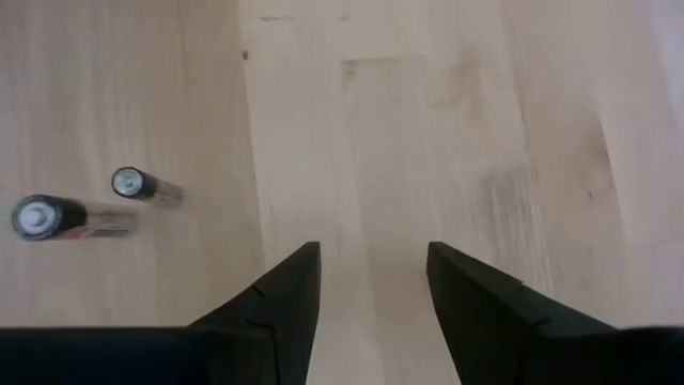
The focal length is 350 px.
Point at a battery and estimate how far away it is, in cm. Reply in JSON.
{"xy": [50, 217], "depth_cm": 10.5}
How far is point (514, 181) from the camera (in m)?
0.170
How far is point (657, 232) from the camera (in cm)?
17.8
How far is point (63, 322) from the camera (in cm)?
13.6
